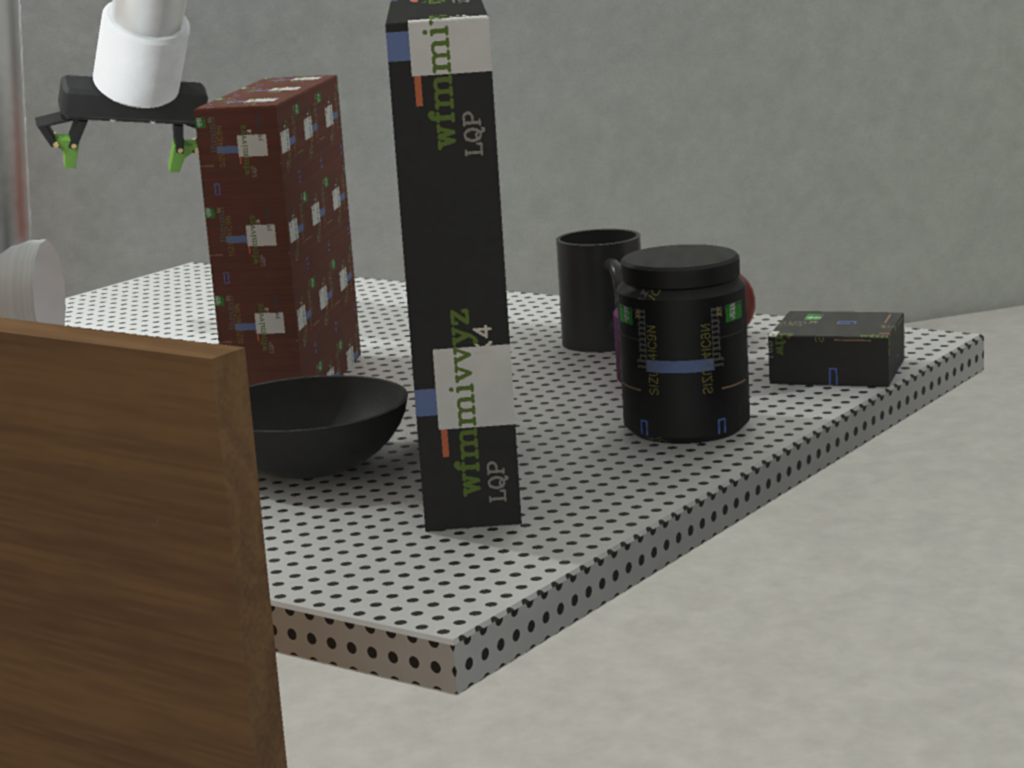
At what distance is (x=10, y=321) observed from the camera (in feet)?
2.96

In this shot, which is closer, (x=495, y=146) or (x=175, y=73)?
(x=495, y=146)

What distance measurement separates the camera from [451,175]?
1.09 meters

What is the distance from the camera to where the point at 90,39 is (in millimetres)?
4461

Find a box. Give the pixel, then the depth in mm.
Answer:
(836,348), 1379 mm

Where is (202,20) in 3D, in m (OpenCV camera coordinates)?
(-0.705, -0.827, 4.533)

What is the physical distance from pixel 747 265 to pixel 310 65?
126.1 cm

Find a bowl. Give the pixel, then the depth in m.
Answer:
(322, 410), 1.331 m

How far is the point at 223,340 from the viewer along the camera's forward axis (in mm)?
1388

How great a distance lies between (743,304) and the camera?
1.27 meters

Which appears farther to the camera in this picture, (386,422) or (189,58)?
(189,58)

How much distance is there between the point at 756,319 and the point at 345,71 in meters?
3.21

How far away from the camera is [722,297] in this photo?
1253mm

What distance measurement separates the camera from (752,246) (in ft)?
16.81

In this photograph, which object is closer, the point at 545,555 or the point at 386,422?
the point at 545,555

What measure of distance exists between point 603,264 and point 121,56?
440mm

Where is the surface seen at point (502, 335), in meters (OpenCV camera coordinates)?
(-0.005, -0.027, 1.115)

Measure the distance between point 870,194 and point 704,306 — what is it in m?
4.06

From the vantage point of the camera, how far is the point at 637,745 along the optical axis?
9.676ft
